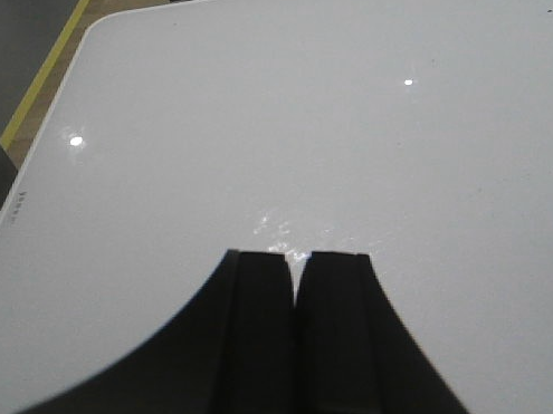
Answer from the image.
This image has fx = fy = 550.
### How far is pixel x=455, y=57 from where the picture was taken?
I'd estimate 613 mm.

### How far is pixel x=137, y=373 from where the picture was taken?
I'd estimate 74 mm.

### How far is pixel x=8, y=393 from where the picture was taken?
I'd estimate 445 mm.

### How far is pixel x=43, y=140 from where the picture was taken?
I'd estimate 660 mm.

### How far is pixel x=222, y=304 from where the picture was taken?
I'd estimate 92 mm.

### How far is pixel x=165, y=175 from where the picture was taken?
I'd estimate 577 mm.

